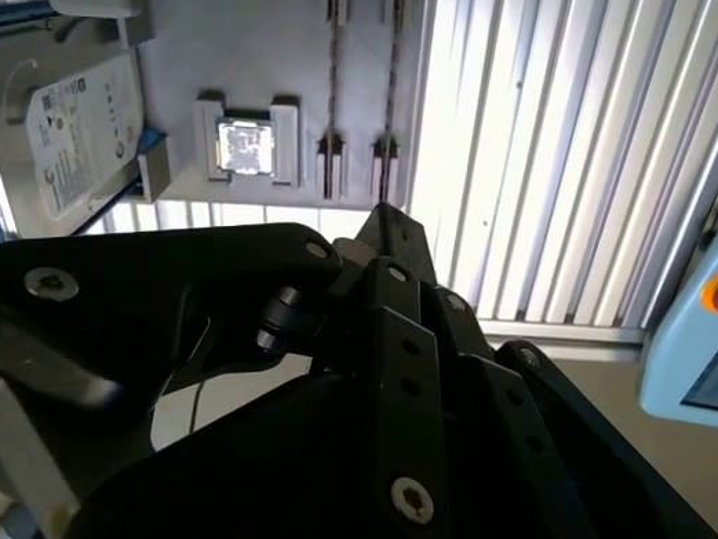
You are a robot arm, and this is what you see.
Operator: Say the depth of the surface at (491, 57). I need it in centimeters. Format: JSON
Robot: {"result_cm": 32.9}
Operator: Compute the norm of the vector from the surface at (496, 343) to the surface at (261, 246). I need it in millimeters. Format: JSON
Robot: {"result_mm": 373}
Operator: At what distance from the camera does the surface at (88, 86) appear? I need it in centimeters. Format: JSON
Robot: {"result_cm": 27.7}
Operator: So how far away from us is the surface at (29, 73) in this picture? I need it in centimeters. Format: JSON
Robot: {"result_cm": 23.1}
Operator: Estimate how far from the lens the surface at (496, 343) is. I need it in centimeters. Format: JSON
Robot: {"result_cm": 44.8}
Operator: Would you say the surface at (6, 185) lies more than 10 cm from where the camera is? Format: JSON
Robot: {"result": true}
